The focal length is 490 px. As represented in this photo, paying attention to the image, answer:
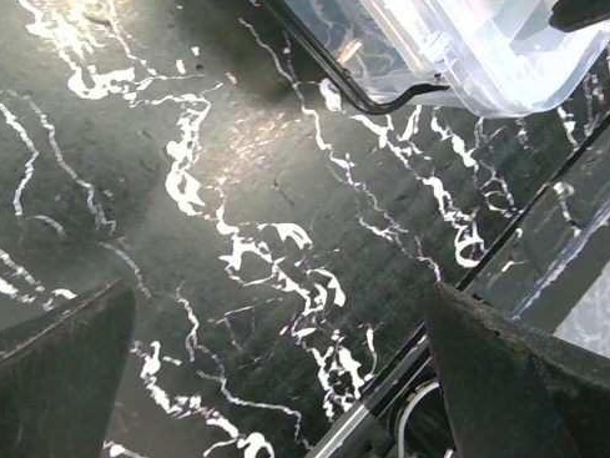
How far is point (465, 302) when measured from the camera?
0.127 meters

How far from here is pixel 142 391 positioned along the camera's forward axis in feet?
0.942

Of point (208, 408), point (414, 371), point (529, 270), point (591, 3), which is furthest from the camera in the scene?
point (529, 270)

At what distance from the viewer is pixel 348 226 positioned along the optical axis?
32.8 centimetres

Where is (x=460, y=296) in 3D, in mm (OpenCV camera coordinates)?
(42, 18, 135)

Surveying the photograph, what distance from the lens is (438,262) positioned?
37.2 centimetres

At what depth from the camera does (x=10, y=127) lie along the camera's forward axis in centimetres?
22.7

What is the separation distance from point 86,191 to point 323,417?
8.96 inches

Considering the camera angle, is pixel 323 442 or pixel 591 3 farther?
pixel 323 442

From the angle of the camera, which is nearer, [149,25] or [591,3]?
[591,3]

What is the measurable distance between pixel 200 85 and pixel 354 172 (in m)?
0.113

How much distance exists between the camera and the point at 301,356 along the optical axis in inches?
13.14

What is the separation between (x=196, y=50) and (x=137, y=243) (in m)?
0.109

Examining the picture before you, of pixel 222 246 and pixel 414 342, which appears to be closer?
pixel 222 246

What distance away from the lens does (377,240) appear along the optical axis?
1.120 feet

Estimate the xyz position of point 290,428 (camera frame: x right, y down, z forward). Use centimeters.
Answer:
(-1.1, 14.1, 34.4)

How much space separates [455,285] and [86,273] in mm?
269

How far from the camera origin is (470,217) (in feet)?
1.236

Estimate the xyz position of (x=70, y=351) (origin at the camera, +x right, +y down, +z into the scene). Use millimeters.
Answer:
(-51, 26, 103)

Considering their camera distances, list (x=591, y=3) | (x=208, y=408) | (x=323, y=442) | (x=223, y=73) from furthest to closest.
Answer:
(x=323, y=442) > (x=208, y=408) > (x=223, y=73) > (x=591, y=3)

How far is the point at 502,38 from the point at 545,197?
0.864 ft

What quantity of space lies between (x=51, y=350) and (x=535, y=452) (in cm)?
9.2

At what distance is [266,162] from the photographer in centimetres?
29.1
